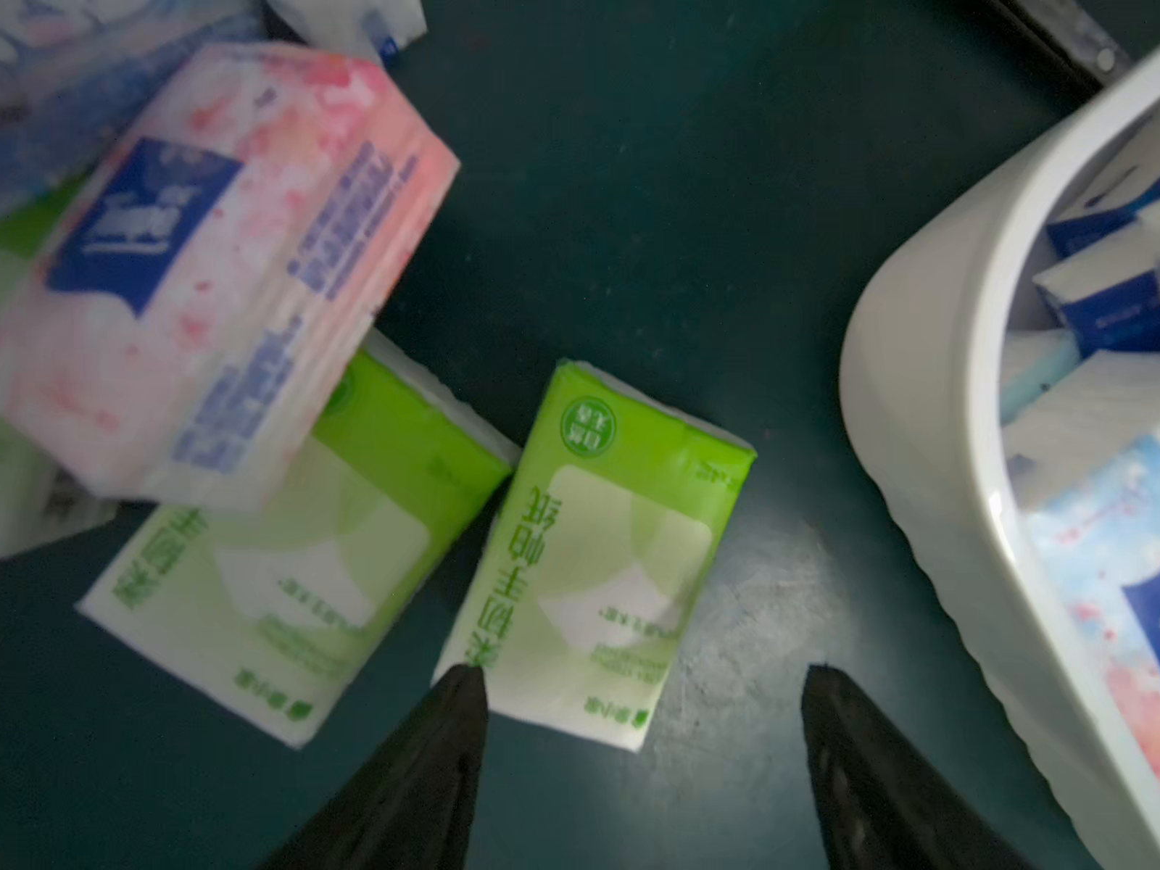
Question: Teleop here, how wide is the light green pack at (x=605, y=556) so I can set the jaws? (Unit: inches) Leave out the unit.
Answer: 2.0

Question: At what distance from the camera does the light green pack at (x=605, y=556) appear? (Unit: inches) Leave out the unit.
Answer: 4.4

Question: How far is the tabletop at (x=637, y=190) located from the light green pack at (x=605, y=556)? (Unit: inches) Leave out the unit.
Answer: 3.5

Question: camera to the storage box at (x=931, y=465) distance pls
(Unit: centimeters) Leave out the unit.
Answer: 8.8

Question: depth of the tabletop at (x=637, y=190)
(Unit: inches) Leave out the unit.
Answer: 5.1

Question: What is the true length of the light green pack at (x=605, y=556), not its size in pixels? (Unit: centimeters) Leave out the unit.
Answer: 7.4

